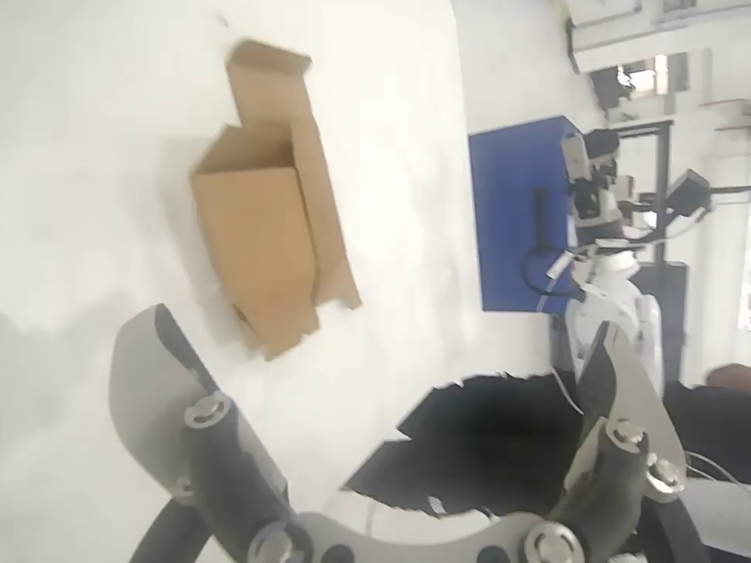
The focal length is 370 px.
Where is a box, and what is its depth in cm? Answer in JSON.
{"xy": [267, 211], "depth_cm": 25.9}
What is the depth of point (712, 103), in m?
5.539
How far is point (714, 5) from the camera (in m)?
4.085
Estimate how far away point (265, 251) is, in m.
0.265
